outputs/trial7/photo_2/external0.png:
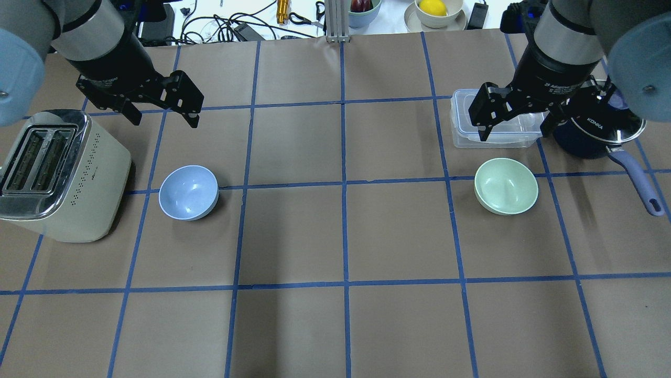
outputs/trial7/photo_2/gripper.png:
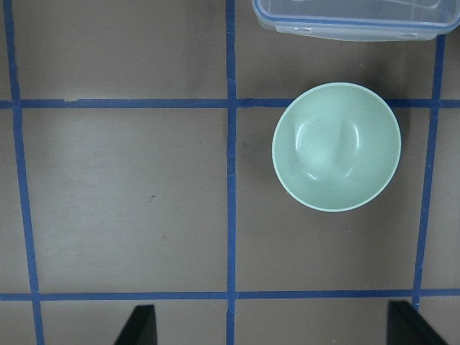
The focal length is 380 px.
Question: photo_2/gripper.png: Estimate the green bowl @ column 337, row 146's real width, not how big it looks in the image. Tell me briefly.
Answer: roughly 134 mm

